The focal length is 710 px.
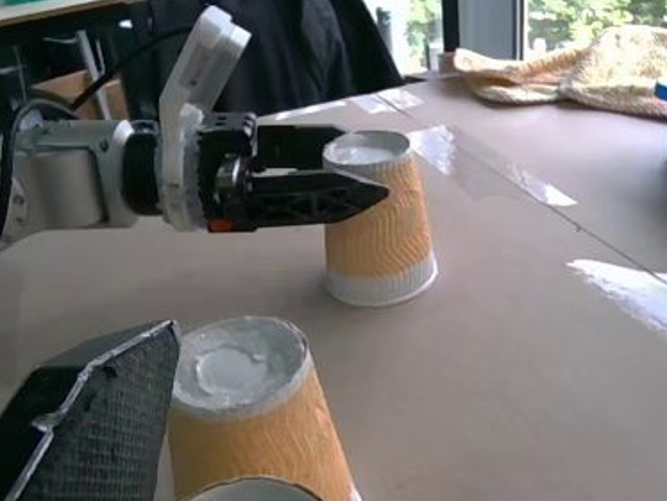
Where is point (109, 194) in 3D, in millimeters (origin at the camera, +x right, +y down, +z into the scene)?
(-122, -31, 393)

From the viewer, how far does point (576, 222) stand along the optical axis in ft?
1.562

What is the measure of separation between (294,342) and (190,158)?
0.544 ft

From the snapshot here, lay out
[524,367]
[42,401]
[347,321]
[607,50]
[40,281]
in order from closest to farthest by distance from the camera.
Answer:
[42,401]
[524,367]
[347,321]
[40,281]
[607,50]

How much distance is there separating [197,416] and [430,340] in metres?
0.186

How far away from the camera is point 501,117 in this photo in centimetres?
67.9

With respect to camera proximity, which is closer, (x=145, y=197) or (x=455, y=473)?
(x=455, y=473)

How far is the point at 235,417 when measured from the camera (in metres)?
0.219

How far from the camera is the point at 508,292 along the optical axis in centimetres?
41.4

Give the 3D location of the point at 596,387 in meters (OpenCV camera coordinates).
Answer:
(0.127, 0.066, 0.333)

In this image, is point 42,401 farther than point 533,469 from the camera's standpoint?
No

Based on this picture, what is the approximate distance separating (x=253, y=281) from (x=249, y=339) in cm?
21.1

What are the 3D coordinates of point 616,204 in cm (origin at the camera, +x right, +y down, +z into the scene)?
(20.2, -3.2, 49.3)

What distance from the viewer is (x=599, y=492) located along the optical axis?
0.277 meters

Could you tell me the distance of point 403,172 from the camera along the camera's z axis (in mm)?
384

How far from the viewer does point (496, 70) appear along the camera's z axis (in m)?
0.729

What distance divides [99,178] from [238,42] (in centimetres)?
10.6

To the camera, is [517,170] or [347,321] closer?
[347,321]

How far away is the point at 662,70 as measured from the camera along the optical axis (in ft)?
2.220

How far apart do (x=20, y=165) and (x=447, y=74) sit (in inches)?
21.11

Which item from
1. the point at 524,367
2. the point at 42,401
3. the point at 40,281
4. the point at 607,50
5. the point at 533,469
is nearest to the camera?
the point at 42,401

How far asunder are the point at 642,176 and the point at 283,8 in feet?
2.755

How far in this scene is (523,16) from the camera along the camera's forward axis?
1.399 m
